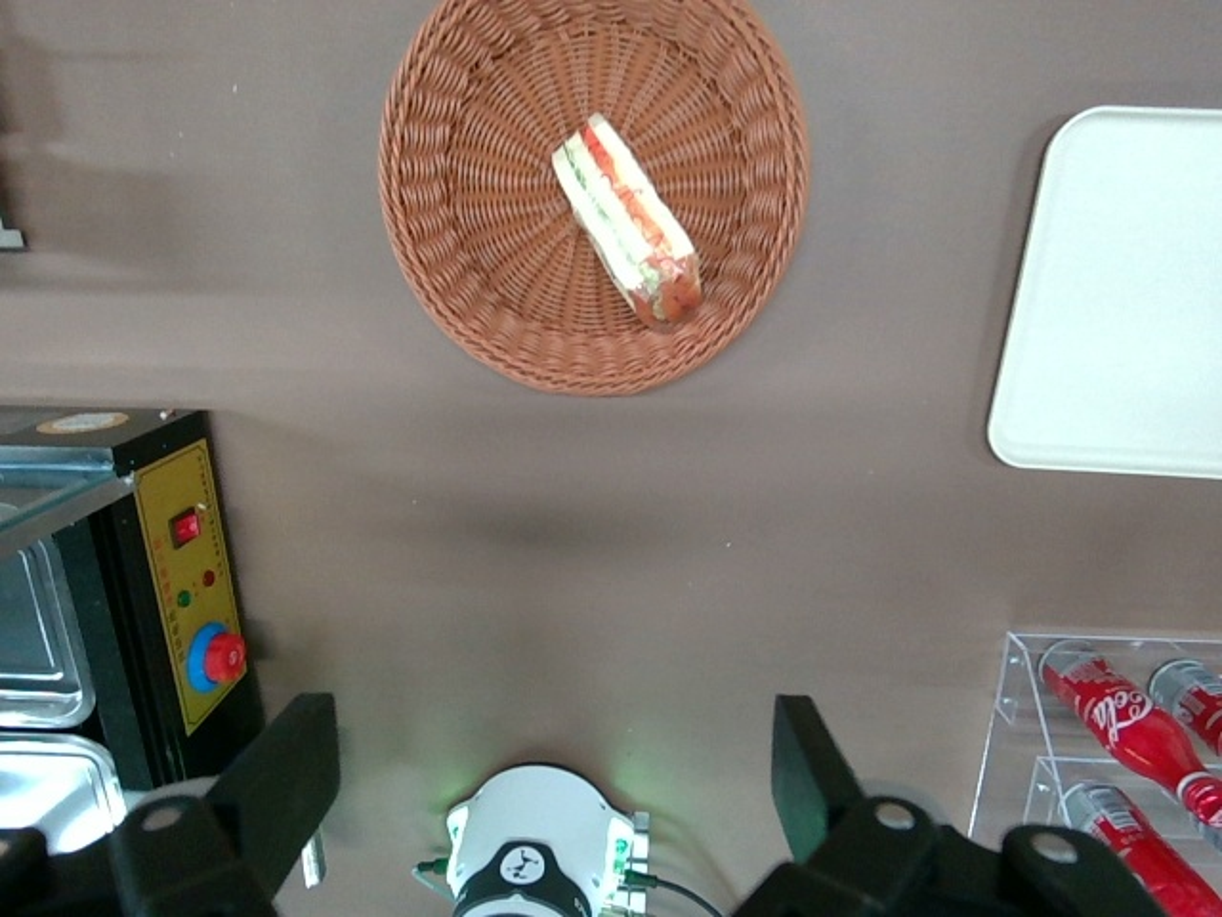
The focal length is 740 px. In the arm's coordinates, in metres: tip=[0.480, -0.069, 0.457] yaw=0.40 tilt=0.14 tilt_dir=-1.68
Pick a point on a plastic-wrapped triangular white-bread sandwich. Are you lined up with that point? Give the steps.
Plastic-wrapped triangular white-bread sandwich: pixel (646, 253)
Where the gripper would land: (634, 381)
Gap right in the image: about 0.010 m
Gap up in the image: about 0.093 m
Image right, in the arm's axes = (cos(yaw), sin(yaw)) = (cos(0.40), sin(0.40)) = (0.921, 0.389)
Image up, in the arm's axes = (-sin(yaw), cos(yaw)) = (-0.389, 0.921)
Move = gap right * image right + gap up * image up = 0.010 * (0.921, 0.389) + 0.093 * (-0.389, 0.921) = (-0.027, 0.090) m
New position = tip + move = (0.480, -0.069) + (-0.027, 0.090) = (0.453, 0.021) m
Distance to move = sqrt((-0.027)^2 + 0.090^2) = 0.094 m
Lined up (within 0.02 m)? 0.094 >= 0.02, so no
